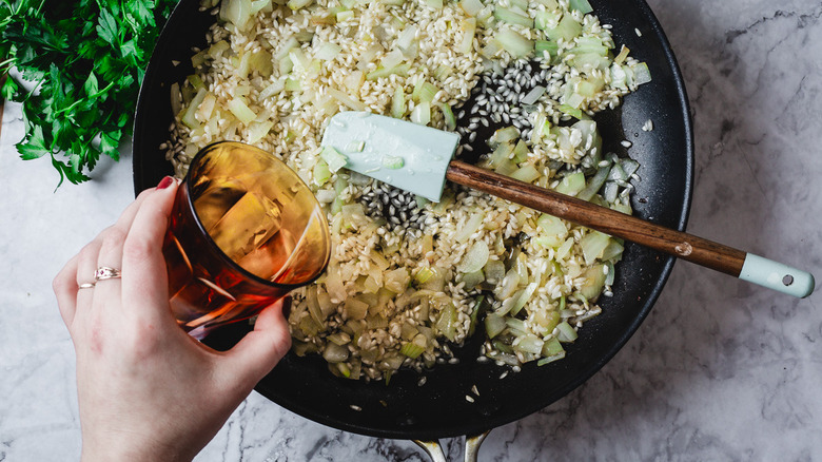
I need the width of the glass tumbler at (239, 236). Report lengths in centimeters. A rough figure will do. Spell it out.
Seven centimetres.

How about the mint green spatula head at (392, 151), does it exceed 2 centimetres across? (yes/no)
Yes.

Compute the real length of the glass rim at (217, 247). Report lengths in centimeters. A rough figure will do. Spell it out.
Seven centimetres.

